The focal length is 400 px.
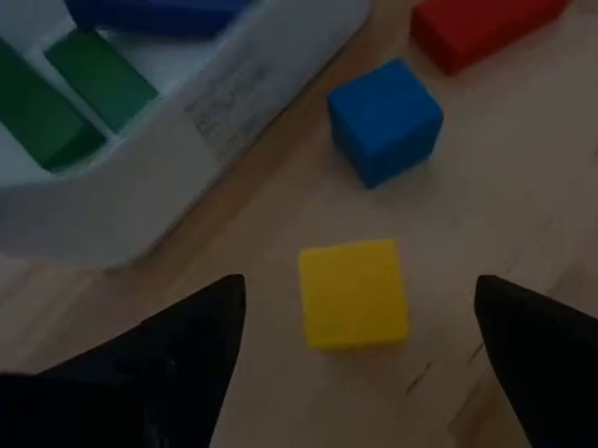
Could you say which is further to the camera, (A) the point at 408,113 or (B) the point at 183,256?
(B) the point at 183,256

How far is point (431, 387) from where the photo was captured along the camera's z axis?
130 millimetres

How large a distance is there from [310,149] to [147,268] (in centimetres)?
8.1

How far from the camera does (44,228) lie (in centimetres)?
11.7

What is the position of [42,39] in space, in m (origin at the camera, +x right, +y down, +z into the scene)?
(-0.125, -0.091, 0.207)

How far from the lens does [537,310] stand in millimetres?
79

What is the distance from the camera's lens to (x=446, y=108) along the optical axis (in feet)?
0.54

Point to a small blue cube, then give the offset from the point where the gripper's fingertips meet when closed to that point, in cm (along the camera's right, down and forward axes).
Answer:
[385,121], offset (1.1, -5.5, 2.5)

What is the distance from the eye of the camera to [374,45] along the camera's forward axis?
0.18 meters

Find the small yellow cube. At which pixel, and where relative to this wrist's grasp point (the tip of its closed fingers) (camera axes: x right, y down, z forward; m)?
(353, 293), offset (-0.003, 0.000, 0.008)

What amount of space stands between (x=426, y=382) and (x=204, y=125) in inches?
4.44

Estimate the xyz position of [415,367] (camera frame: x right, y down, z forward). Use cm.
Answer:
(3.9, 4.9, 13.3)

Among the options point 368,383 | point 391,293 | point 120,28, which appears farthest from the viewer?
point 120,28

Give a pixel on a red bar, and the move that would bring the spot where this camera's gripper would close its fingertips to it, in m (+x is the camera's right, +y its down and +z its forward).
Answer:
(475,29), offset (0.052, -0.099, 0.049)

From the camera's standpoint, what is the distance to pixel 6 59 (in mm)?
188

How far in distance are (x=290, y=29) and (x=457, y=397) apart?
136 millimetres

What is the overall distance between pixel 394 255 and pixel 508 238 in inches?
2.14

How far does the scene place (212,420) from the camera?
87 millimetres

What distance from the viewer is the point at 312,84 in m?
0.18

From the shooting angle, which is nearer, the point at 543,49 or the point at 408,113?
the point at 408,113
